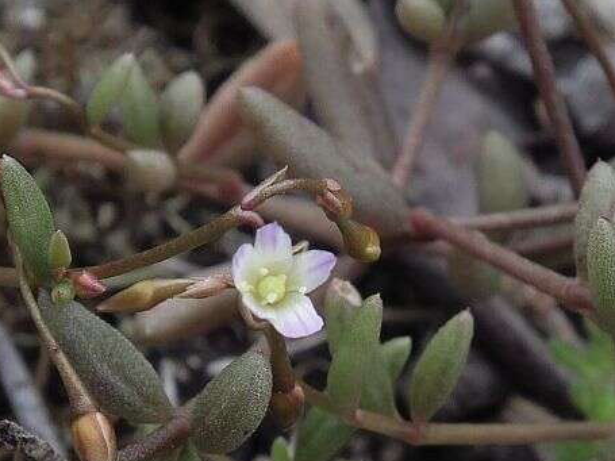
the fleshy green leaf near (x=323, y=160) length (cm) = 1.5
